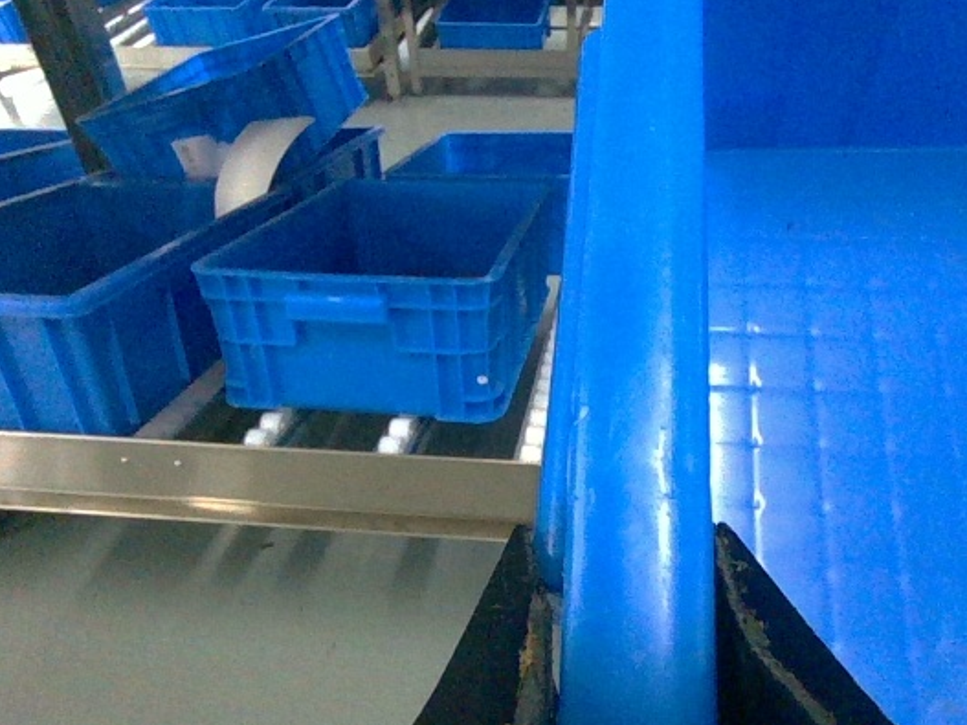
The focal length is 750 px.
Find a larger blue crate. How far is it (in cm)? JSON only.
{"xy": [290, 72], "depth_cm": 104.0}
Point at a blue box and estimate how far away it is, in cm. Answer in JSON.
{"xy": [83, 320], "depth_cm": 66.0}
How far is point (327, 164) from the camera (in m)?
1.063
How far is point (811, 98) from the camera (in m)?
0.281
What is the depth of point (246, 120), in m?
1.008
